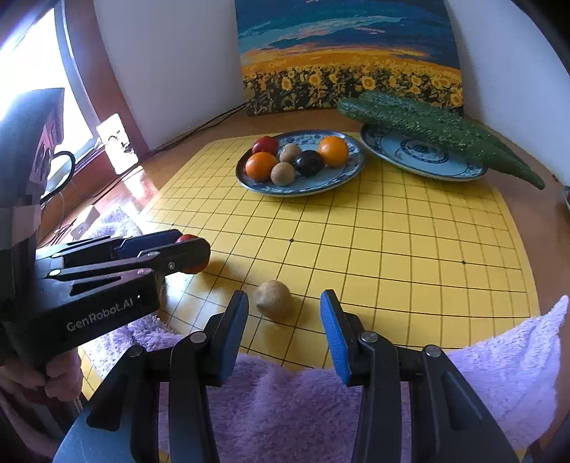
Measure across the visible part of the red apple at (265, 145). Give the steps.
Physical span ≈ 2.9 cm
Opposite edges: (253, 144), (278, 146)
Apparent span = √((278 - 253)² + (146 - 144)²) = 25 px
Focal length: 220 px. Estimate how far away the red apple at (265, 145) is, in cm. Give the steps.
Distance = focal length × physical span / apparent span = 220 × 2.9 / 25 = 25.5 cm
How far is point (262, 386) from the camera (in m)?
0.090
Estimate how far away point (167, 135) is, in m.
0.492
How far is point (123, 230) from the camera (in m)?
0.227
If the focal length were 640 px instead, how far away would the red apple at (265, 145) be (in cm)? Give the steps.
Distance = focal length × physical span / apparent span = 640 × 2.9 / 25 = 74.2 cm
